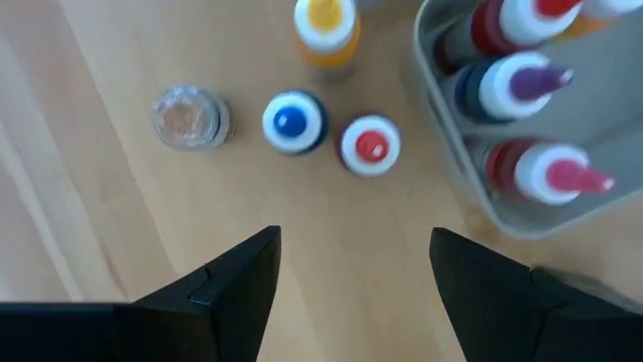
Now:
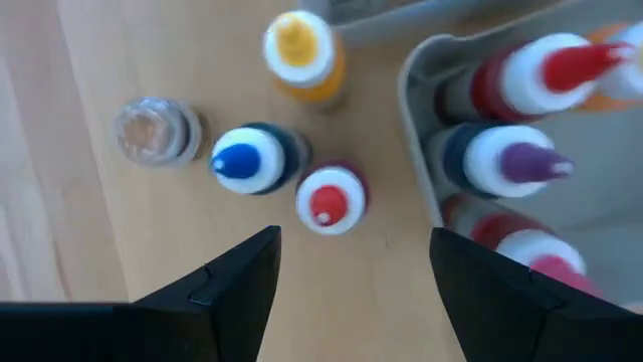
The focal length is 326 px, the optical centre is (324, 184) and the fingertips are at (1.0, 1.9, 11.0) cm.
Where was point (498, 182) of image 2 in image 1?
[510, 106]
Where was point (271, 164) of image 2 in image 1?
[314, 122]
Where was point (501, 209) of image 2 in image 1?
[513, 135]
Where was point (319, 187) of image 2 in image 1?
[363, 132]
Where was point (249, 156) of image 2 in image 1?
[299, 115]
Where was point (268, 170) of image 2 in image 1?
[313, 128]
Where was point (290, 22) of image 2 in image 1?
out of view
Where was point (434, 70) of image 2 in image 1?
[430, 27]
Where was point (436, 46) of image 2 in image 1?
out of view
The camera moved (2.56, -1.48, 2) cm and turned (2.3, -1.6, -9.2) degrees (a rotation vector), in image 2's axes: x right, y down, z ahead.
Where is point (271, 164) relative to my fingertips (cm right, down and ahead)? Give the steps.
In image 1: (314, 122)
Lens distortion: small
With the camera's turn undone = (314, 122) rotated by (-2.3, 1.6, 9.2) degrees = (332, 135)
Parallax in x = 332 − 271 = 61 px
Pixels from centre = 332 − 324 = 8 px
Depth = (focal length × move right − pixels from centre × move ahead) / parallax = (326 × 2.56 − 8 × 2) / 61 = (834.56 − 16) / 61 = 818.56 / 61 = 13.4 cm
Right of the camera = (x − centre x) × depth / focal length = (271 − 324) × 13.4 / 326 = -2.2 cm
Down from the camera = (y − centre y) × depth / focal length = (164 − 184) × 13.4 / 326 = -0.8 cm
Offset = (right, down, depth) − fingertips = (-2.2, -0.8, 13.4) − (1.0, 1.9, 11.0) = (-3.2, -2.7, 2.4) cm
Between the fingers? no
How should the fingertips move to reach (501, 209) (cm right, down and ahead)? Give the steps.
In image 1: (513, 135)
Lens distortion: small
With the camera's turn undone = (513, 135) rotated by (-2.3, 1.6, 9.2) degrees = (529, 179)
Parallax in y = 179 − 209 = -30 px
Pixels from centre = 179 − 184 = -5 px
Depth = (focal length × move down − pixels from centre × move ahead) / parallax = (326 × (-1.48) − (-5) × 2) / (-30) = (-482.48 − (-10)) / (-30) = -472.48 / (-30) = 15.7 cm
Right of the camera = (x − centre x) × depth / focal length = (501 − 324) × 15.7 / 326 = 8.5 cm
Down from the camera = (y − centre y) × depth / focal length = (209 − 184) × 15.7 / 326 = 1.2 cm
Offset = (right, down, depth) − fingertips = (8.5, 1.2, 15.7) − (1.0, 1.9, 11.0) = (7.5, -0.7, 4.7) cm
Between the fingers? no
